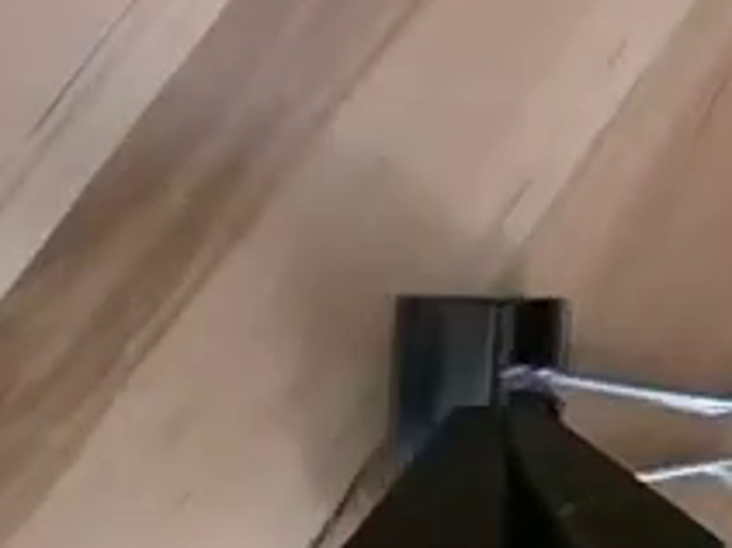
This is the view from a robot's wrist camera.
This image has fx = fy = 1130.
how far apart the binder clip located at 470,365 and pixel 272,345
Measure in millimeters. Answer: Estimated: 23 mm.
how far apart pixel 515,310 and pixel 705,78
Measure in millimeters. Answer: Estimated: 40 mm.
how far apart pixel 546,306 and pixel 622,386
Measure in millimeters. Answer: Estimated: 15 mm.
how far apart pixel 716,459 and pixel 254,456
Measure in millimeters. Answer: Estimated: 58 mm.
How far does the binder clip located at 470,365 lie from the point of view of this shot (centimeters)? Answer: 12.9 cm or so.
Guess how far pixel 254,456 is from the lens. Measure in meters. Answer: That's 0.132 m.
